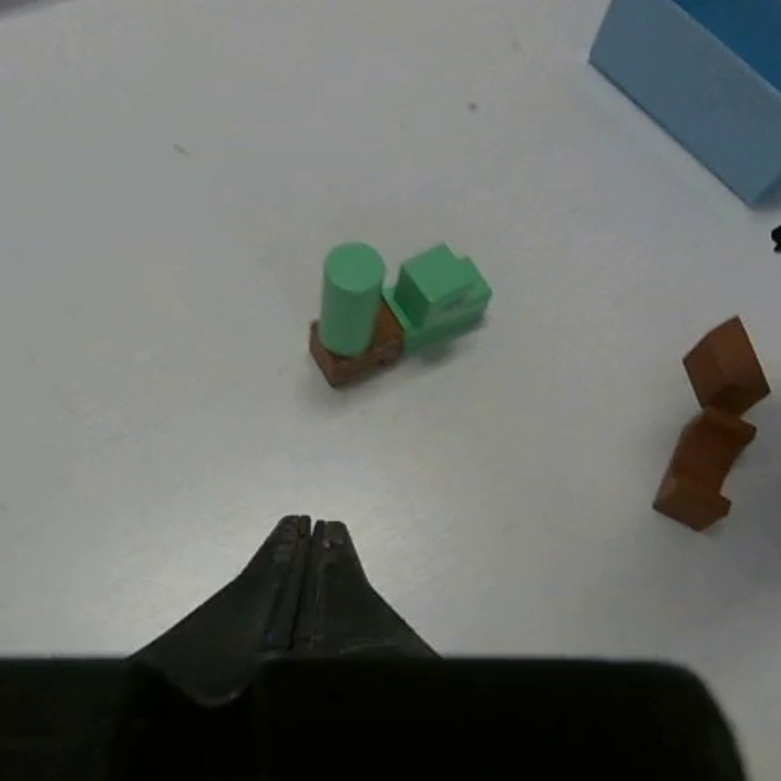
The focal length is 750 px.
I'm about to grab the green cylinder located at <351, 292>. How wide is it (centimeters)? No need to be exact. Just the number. 3
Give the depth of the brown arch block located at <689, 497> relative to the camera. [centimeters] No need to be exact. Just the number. 39
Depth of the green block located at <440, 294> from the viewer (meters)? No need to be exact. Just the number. 0.39
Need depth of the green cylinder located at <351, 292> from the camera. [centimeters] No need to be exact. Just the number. 35
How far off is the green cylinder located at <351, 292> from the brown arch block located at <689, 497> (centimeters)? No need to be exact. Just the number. 21
